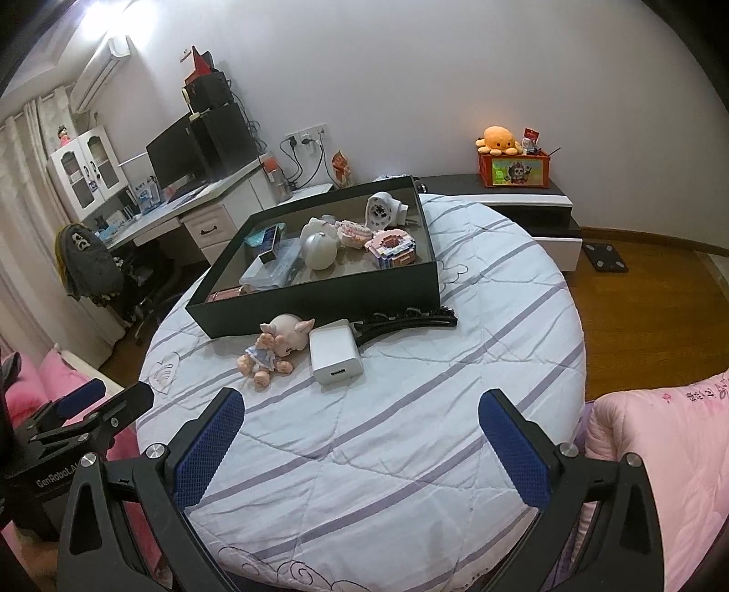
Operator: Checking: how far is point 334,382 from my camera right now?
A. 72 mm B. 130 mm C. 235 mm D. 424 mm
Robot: C
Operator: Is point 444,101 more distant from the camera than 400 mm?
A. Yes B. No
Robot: A
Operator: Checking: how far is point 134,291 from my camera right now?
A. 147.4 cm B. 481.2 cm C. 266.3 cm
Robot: A
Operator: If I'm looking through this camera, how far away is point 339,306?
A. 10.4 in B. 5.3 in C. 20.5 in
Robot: A
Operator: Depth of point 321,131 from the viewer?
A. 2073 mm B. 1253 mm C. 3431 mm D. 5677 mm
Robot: B
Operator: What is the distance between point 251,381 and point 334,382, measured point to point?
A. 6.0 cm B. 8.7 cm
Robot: B
